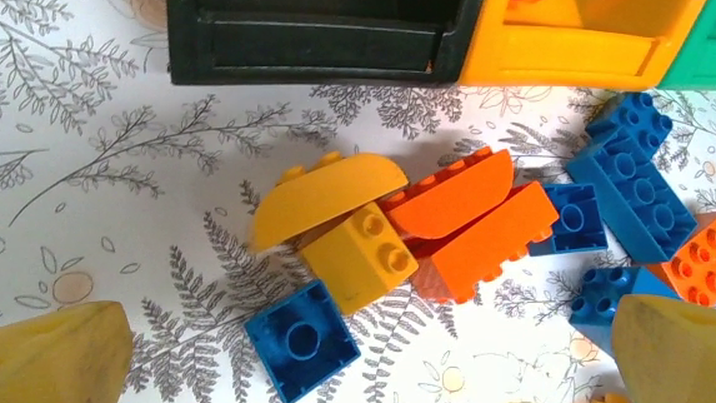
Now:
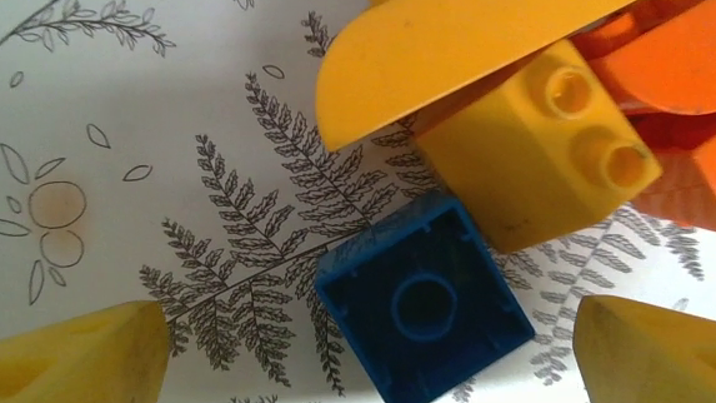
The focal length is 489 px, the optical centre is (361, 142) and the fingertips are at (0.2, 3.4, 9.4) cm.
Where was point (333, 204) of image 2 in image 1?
[249, 290]
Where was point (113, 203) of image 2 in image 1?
[110, 287]
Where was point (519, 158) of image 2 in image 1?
[351, 258]
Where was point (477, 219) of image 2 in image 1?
[331, 293]
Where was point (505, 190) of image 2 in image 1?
[345, 277]
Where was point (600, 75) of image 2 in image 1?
[389, 219]
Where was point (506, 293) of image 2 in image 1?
[345, 330]
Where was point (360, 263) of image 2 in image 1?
[269, 313]
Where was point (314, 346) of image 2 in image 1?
[231, 383]
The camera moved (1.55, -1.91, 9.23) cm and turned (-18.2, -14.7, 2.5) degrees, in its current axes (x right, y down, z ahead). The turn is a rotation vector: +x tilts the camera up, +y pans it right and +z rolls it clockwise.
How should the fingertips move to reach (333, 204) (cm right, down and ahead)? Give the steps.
Match in image 1: (249, 290)
Lens distortion: small
Corrected for the turn = (249, 290) rotated by (18.2, 14.7, -2.5) degrees = (382, 130)
Shift in y = 130 - 204 = -74 px
Pixels from centre = 130 - 142 = -12 px
Depth = (focal length * move down - pixels from centre * move ahead) / shift = (489 * (-1.91) - (-12) * 9.23) / (-74) = (-933.99 - (-110.76)) / (-74) = -823.23 / (-74) = 11.1 cm
Right of the camera = (x - centre x) * depth / focal length = (333 - 361) * 11.1 / 489 = -0.6 cm
Down from the camera = (y - centre y) * depth / focal length = (204 - 142) * 11.1 / 489 = 1.4 cm
Offset = (right, down, depth) - fingertips = (-0.6, 1.4, 11.1) - (0.2, 3.4, 9.4) = (-0.8, -2.0, 1.7) cm
Would closing now pinch that exact spot? no
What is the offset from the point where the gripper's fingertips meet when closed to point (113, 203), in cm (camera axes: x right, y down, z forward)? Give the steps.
Match in image 1: (110, 287)
Lens distortion: small
Corrected for the turn = (110, 287) rotated by (18.2, 14.7, -2.5) degrees = (263, 128)
Shift in x = 263 - 113 = 150 px
Pixels from centre = 263 - 361 = -98 px
Depth = (focal length * move right - pixels from centre * move ahead) / shift = (489 * 1.55 - (-98) * 9.23) / 150 = (757.95 - (-904.54)) / 150 = 1662.49 / 150 = 11.1 cm
Right of the camera = (x - centre x) * depth / focal length = (113 - 361) * 11.1 / 489 = -5.6 cm
Down from the camera = (y - centre y) * depth / focal length = (203 - 142) * 11.1 / 489 = 1.4 cm
Offset = (right, down, depth) - fingertips = (-5.6, 1.4, 11.1) - (0.2, 3.4, 9.4) = (-5.8, -2.0, 1.7) cm
Would closing now pinch that exact spot? no
